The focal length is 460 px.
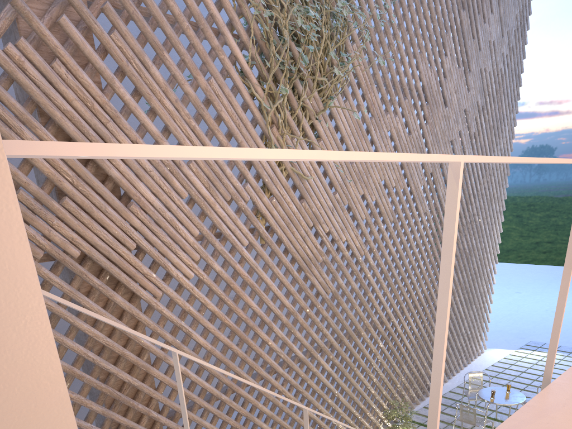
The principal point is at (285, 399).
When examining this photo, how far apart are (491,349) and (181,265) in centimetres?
475

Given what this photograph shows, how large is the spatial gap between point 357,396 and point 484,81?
9.38 feet

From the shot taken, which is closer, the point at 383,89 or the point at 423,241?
the point at 383,89

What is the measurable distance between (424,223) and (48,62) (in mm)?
2795

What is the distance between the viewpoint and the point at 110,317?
1.71m

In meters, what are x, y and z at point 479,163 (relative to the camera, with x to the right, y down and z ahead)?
(1.76, -2.14, 4.19)

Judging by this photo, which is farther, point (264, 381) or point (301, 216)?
point (264, 381)

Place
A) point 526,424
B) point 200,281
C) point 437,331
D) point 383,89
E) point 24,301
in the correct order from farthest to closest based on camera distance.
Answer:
point 383,89
point 200,281
point 526,424
point 437,331
point 24,301

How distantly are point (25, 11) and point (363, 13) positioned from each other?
1.68 metres

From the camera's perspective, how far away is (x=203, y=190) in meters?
1.90

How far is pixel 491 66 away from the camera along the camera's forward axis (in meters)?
3.84

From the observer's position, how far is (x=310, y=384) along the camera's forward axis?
284cm

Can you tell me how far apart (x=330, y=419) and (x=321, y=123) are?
157 centimetres

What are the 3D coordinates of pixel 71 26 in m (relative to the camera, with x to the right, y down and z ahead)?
(-0.65, -1.14, 1.40)

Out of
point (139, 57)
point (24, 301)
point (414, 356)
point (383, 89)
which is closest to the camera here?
point (24, 301)

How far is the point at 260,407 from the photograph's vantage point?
98.6 inches

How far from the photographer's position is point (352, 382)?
3235 mm

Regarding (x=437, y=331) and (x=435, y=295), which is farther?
(x=435, y=295)

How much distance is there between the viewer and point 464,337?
193 inches

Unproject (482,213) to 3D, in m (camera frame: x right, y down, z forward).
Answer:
(1.92, -1.82, 4.48)

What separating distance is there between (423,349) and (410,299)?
1.76ft

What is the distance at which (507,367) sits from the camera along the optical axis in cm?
504

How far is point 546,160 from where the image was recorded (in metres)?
0.78
